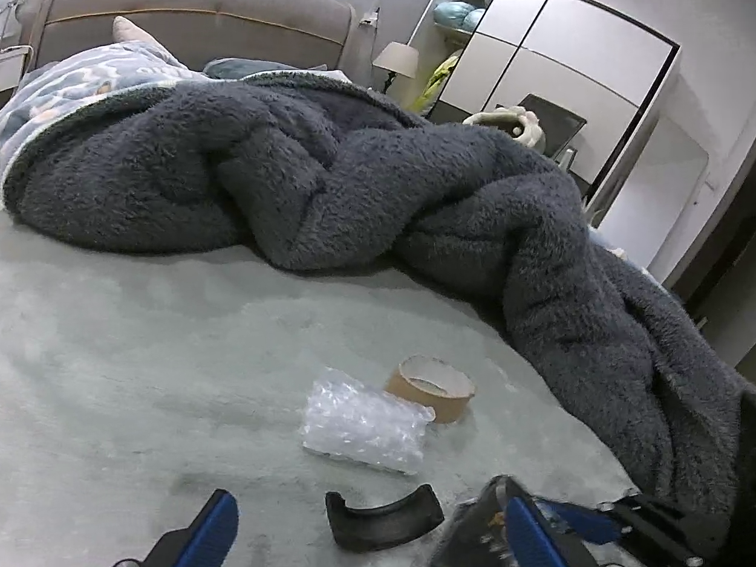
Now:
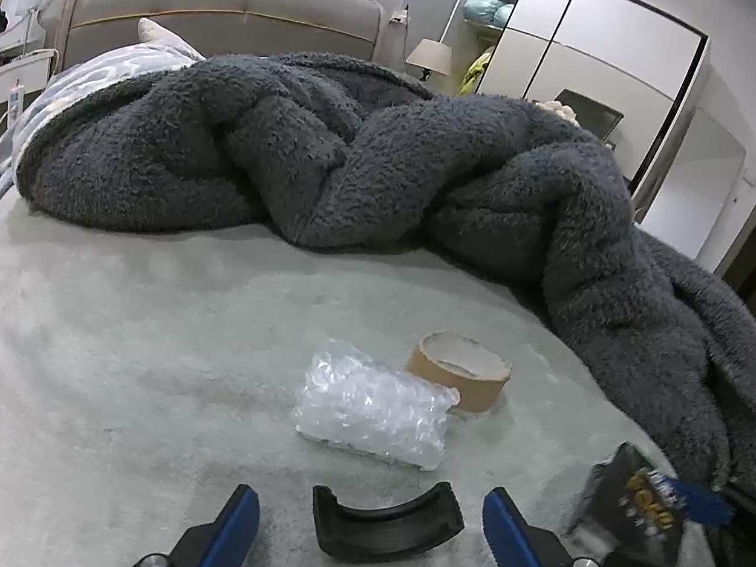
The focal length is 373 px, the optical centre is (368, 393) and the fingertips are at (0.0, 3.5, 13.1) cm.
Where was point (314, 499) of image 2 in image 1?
[327, 503]
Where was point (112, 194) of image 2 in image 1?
[106, 217]
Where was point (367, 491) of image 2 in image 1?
[363, 493]
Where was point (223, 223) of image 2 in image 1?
[210, 246]
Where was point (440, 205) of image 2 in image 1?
[411, 231]
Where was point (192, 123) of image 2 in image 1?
[188, 152]
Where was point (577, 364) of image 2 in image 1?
[533, 374]
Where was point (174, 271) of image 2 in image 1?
[172, 296]
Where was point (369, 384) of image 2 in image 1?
[364, 407]
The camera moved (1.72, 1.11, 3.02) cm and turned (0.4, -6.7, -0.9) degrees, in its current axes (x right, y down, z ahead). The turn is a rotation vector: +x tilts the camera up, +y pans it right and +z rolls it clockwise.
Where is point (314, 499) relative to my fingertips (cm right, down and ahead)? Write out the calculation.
Same point in image 1: (327, 503)
Lens distortion: small
Without the rotation = (327, 503) rotated by (-0.4, 6.7, 0.9) degrees = (369, 505)
Parallax in x = 369 - 314 = 55 px
Pixels from centre = 369 - 368 = 1 px
Depth = (focal length · move right - pixels from centre · move ahead) / parallax = (373 · 1.72 - 1 · 3.02) / 55 = (641.56 - 3.02) / 55 = 638.54 / 55 = 11.6 cm
Right of the camera ≈ -1.8 cm
Down from the camera ≈ 3.4 cm
Offset = (right, down, depth) - fingertips = (-1.8, 3.4, 11.6) - (0.0, 3.5, 13.1) = (-1.8, -0.1, -1.5) cm
Between the fingers? yes
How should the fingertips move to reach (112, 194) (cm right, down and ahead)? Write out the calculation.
Same point in image 1: (106, 217)
Lens distortion: too large to triangulate
Depth by eye ≈ 18.1 cm
Right of the camera ≈ -17.5 cm
Down from the camera ≈ -13.6 cm
Offset = (right, down, depth) - fingertips = (-17.5, -13.6, 18.1) - (0.0, 3.5, 13.1) = (-17.5, -17.1, 5.0) cm
Between the fingers? no
